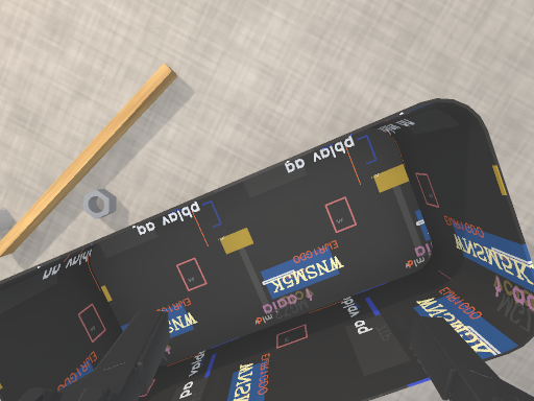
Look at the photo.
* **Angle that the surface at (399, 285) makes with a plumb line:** 0 deg
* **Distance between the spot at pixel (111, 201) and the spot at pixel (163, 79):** 12.9 centimetres
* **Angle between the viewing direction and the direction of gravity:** 8 deg
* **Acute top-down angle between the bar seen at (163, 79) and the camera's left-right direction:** 44 deg
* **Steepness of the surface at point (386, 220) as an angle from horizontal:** 0 deg
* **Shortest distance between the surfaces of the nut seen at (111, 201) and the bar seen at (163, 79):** 1.8 centimetres
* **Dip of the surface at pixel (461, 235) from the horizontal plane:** 90 deg
